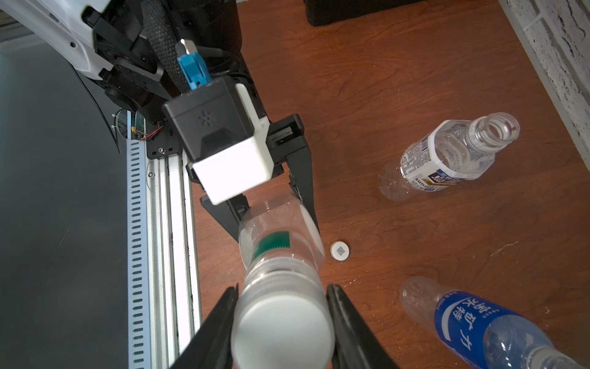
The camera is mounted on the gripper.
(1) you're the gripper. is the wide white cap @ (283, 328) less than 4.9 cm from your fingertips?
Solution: yes
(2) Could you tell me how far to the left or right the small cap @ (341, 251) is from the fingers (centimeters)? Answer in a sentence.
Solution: The arm's lateral step to align the jaws with the small cap @ (341, 251) is 9.5 cm right.
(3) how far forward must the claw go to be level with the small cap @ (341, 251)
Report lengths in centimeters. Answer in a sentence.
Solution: To be level with the small cap @ (341, 251), the gripper must still advance 20.6 cm.
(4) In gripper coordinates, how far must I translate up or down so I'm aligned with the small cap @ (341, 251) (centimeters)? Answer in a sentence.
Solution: The up/down offset of the small cap @ (341, 251) from the tool axis, in the end effector's frame, is 17.2 cm down.
